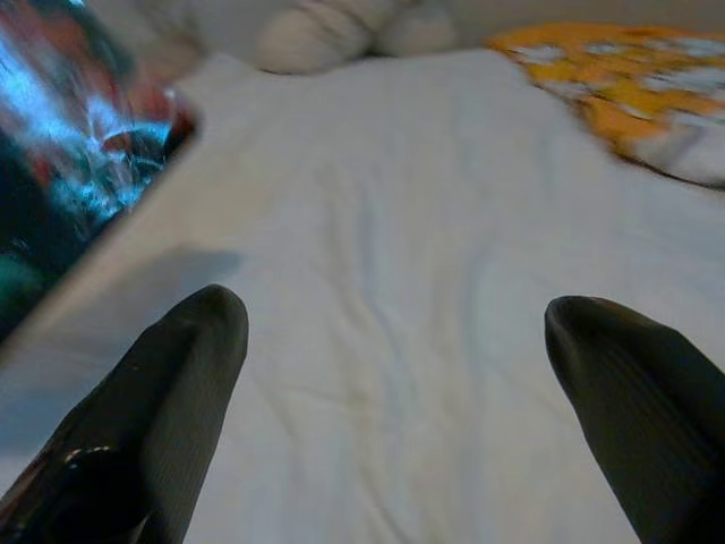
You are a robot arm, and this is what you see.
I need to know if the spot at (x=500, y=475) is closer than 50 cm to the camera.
Yes.
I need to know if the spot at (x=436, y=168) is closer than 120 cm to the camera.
Yes.
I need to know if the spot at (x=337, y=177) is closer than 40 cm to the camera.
No.
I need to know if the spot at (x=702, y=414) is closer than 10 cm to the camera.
Yes.
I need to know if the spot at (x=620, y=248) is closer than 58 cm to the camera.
Yes.
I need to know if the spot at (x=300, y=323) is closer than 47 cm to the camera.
Yes.
